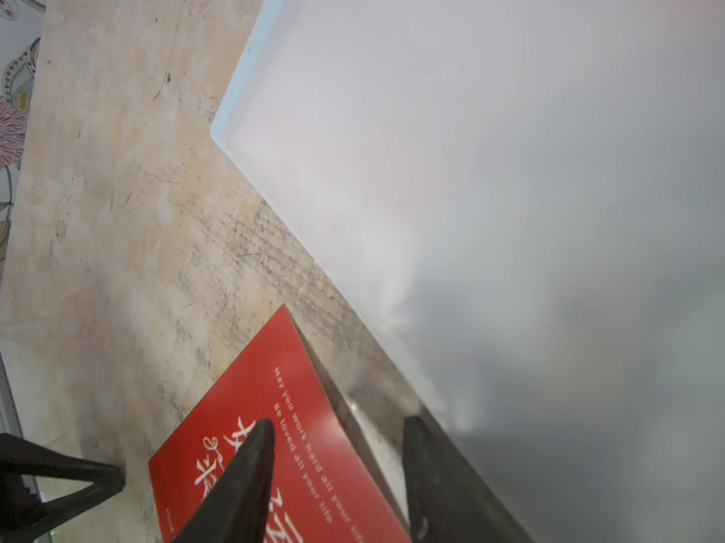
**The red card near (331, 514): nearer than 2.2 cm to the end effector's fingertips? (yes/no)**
No.

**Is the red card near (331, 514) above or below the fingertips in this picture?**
Below.

